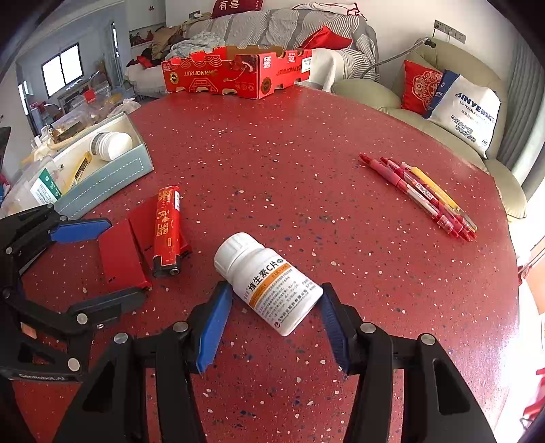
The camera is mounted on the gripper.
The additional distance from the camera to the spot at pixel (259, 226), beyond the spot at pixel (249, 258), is 5 cm.
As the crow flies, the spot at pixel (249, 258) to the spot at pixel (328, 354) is 7 cm.
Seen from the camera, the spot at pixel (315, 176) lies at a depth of 20 cm.
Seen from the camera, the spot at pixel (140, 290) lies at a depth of 11 cm.
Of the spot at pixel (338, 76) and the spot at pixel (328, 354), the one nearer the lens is the spot at pixel (328, 354).
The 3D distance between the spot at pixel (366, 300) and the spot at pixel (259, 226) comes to 9 cm.
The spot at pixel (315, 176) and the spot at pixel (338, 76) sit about 86 cm from each other.
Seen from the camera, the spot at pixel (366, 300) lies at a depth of 13 cm.
